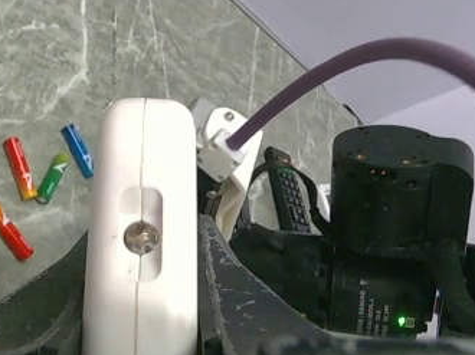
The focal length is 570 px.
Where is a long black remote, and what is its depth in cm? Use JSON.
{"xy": [282, 180], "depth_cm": 67.1}
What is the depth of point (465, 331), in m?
0.271
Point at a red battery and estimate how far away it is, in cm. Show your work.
Pixel: (20, 168)
Opposite edges: (10, 137), (30, 198)
Apparent size = sqrt((30 - 10)**2 + (198 - 137)**2) = 64 px
Physical size ~ 4.4 cm
Depth = focal length * physical size / apparent size = 570 * 4.4 / 64 = 39.2 cm
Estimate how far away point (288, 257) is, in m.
0.326
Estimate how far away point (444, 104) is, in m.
0.979
